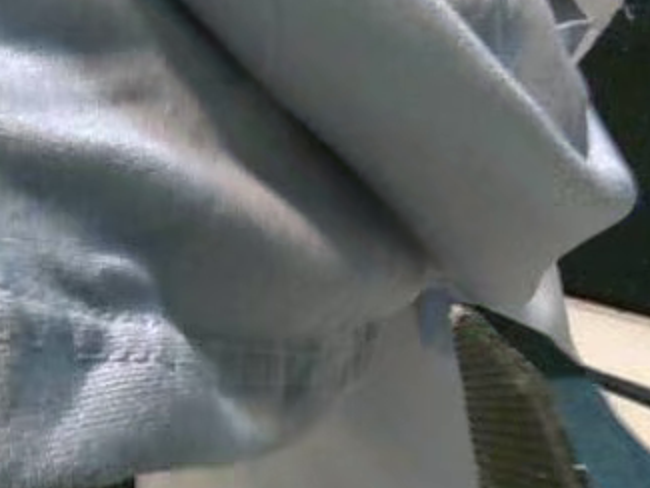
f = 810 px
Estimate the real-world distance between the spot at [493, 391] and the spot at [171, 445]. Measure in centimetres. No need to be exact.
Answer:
~4 cm
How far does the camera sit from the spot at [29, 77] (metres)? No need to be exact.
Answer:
~0.09 m
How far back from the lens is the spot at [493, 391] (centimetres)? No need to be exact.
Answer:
~10 cm
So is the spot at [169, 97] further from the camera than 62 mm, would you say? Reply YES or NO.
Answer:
YES
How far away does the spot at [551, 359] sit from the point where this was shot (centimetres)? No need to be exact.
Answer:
~9 cm
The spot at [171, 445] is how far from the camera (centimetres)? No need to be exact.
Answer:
~8 cm
